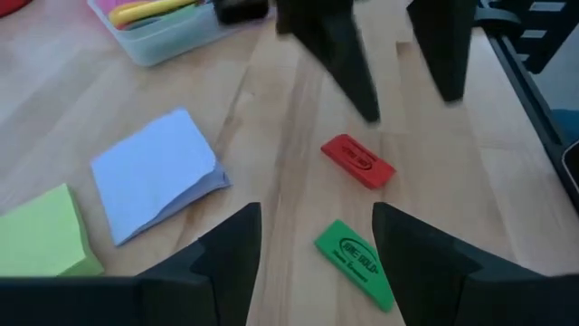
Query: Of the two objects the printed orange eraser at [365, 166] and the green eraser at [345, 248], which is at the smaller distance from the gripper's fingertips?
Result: green eraser
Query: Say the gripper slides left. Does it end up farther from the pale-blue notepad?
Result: No.
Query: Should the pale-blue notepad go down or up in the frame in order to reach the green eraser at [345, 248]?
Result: down
